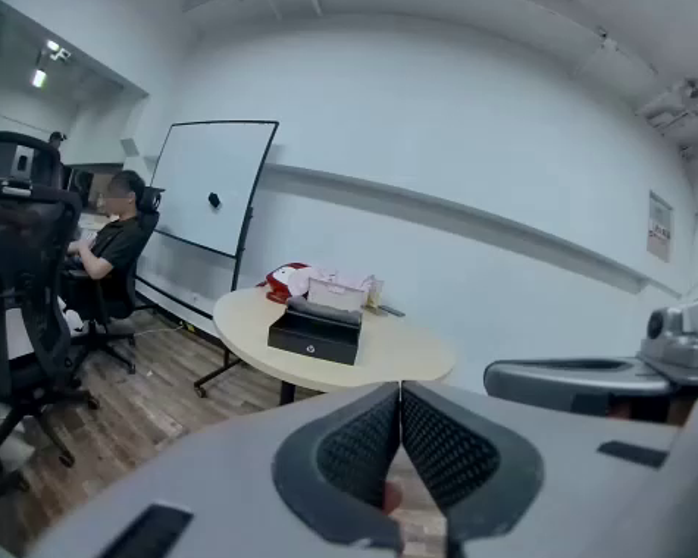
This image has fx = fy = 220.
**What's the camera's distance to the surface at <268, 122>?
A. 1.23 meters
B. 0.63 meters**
A. 1.23 meters

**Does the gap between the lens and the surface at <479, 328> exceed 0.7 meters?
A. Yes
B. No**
A. Yes

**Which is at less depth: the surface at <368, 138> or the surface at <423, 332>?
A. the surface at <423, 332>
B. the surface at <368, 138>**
A. the surface at <423, 332>

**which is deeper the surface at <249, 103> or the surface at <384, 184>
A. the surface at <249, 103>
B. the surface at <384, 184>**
A. the surface at <249, 103>

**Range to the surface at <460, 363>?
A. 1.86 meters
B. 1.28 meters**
B. 1.28 meters

